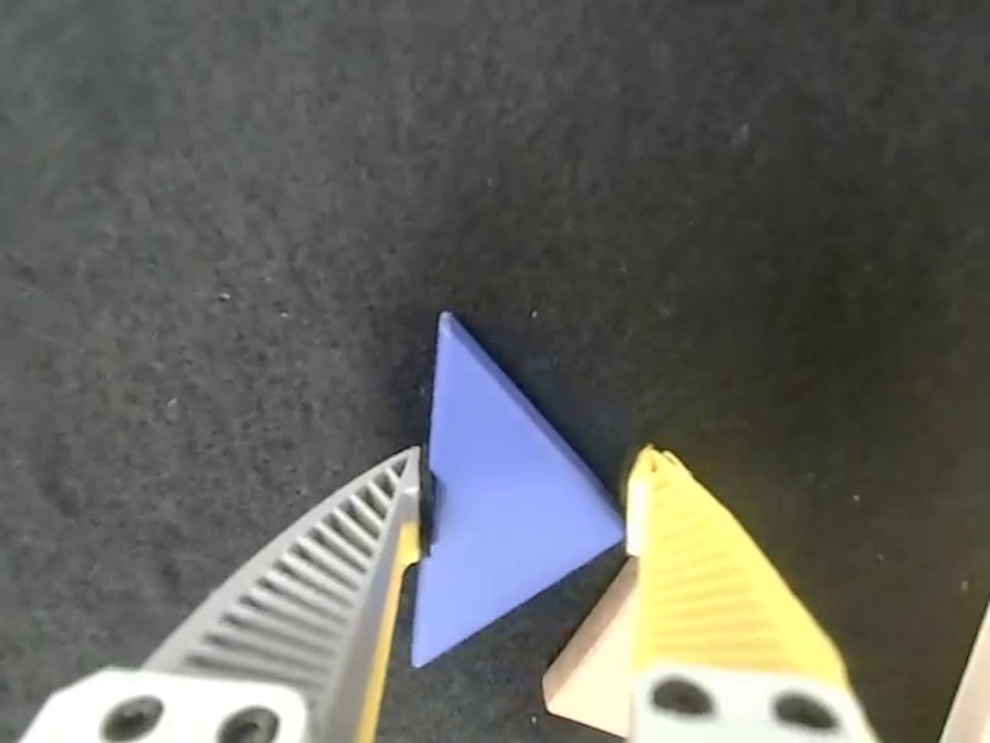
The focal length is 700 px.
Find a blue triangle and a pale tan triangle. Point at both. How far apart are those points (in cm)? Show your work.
Blue triangle: pixel (523, 514), depth: about 11.2 cm
Pale tan triangle: pixel (590, 680), depth: about 12.6 cm
Offset in the image plane: about 3.5 cm
Depth offset = 12.6 - 11.2 = 1.4 cm
Total distance = sqrt(offset in the image plane^2 + depth offset^2) = sqrt(3.5^2 + 1.4^2) = 3.8 cm
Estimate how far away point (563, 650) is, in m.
0.130
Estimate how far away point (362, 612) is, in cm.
8.8
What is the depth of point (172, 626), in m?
0.123
